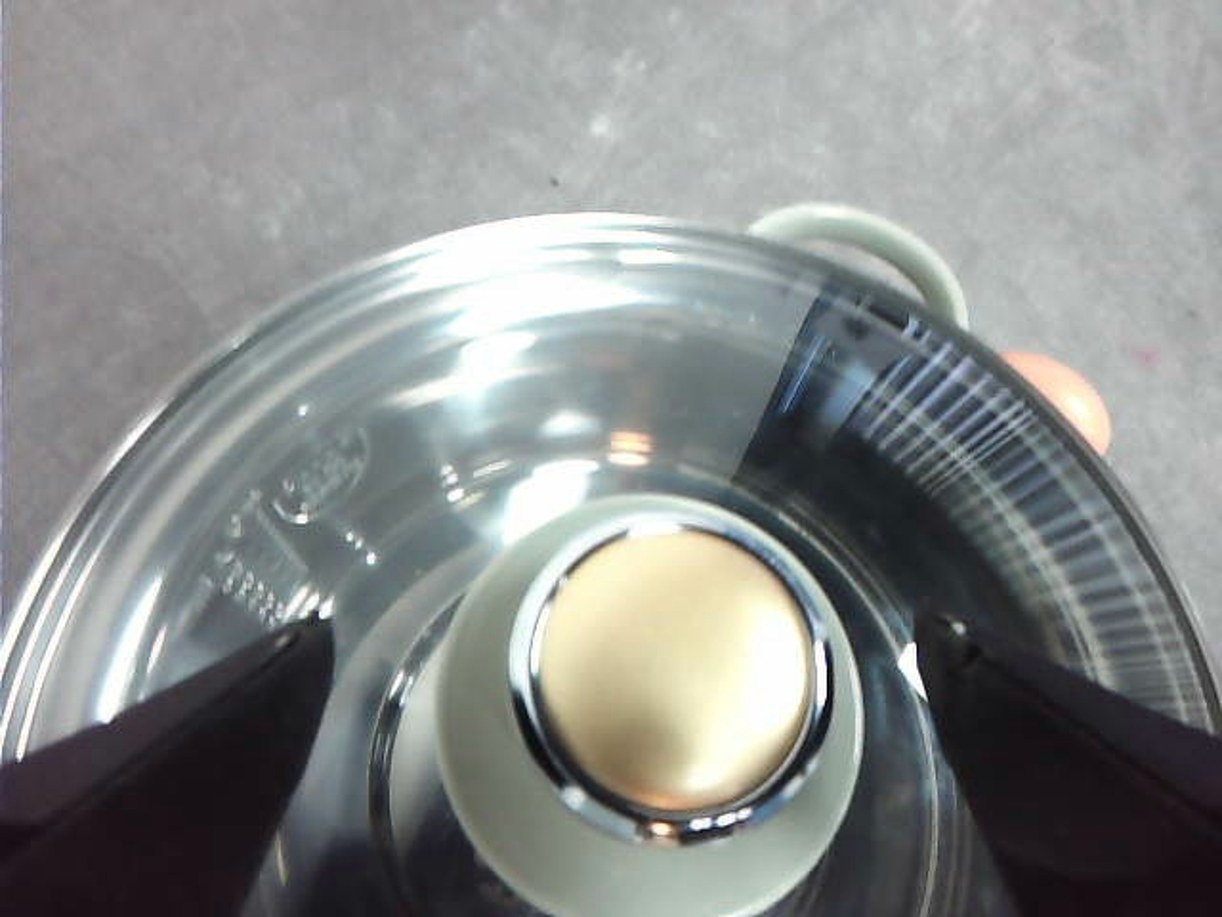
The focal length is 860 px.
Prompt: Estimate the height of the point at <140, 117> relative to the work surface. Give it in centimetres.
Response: Its height is 0.0 cm.

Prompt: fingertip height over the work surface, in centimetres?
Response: The tips are 18.7 cm up.

